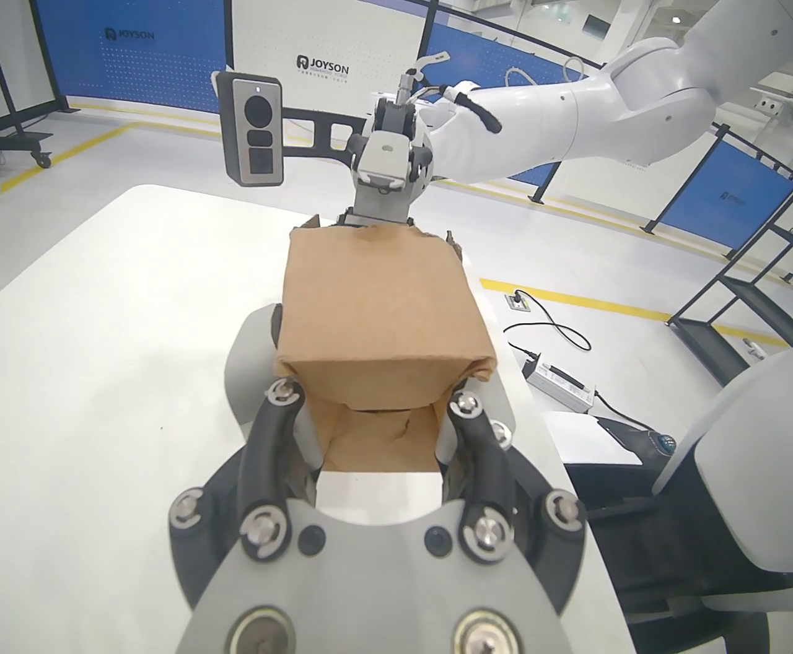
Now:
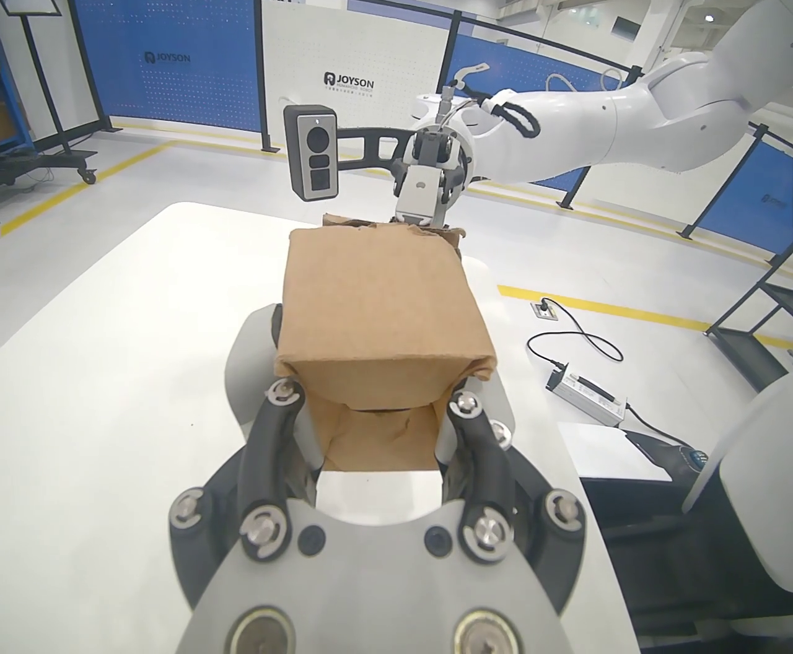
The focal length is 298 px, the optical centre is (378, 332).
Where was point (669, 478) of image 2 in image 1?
[639, 462]
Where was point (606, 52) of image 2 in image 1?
[575, 48]
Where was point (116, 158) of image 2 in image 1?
[73, 140]
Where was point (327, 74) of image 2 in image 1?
[300, 57]
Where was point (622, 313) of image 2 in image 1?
[590, 304]
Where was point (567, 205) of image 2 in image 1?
[538, 200]
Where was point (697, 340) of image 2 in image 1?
[659, 330]
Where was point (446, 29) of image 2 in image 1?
[422, 17]
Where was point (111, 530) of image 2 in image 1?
[75, 548]
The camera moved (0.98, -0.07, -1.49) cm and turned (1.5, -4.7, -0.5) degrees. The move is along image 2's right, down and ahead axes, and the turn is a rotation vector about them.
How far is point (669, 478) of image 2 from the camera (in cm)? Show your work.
Match in image 1: (639, 462)
Lens distortion: too large to triangulate
Depth ≈ 56.7 cm
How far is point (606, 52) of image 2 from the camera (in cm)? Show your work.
Match in image 1: (575, 48)
Lens distortion: too large to triangulate
Depth ≈ 300.1 cm
